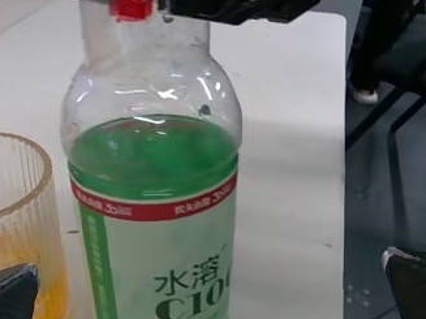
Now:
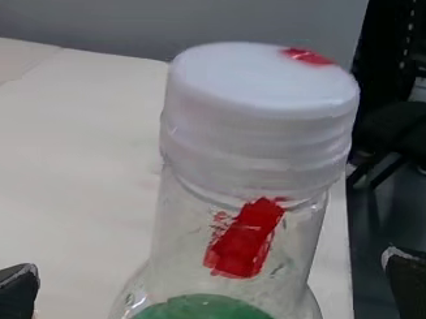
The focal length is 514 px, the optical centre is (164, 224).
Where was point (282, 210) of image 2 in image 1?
moved
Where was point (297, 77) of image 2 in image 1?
out of view
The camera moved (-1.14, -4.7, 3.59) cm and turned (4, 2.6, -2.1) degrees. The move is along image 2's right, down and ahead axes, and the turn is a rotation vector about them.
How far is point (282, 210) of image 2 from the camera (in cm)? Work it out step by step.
Match in image 1: it moved, so can't triangulate
Depth by eye ≈ 10.1 cm
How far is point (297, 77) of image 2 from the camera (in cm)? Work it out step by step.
Match in image 1: out of view, so can't triangulate
Depth by eye ≈ 10.0 cm
